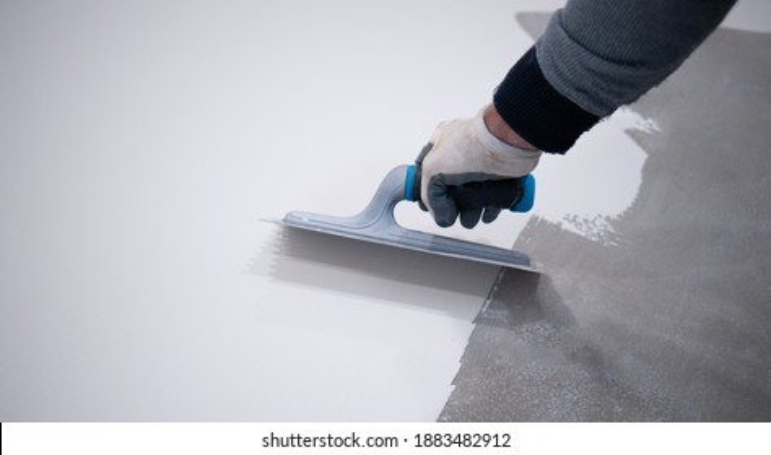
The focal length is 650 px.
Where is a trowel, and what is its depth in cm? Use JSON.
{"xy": [404, 236], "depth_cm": 69.8}
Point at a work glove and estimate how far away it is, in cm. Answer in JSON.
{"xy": [470, 173], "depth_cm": 63.8}
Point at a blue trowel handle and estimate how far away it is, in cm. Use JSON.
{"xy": [482, 189], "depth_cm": 65.8}
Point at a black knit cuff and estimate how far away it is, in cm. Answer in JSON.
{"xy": [539, 108], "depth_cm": 54.5}
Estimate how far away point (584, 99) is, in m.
0.523
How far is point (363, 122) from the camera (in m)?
0.825
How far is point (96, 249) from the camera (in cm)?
71.5
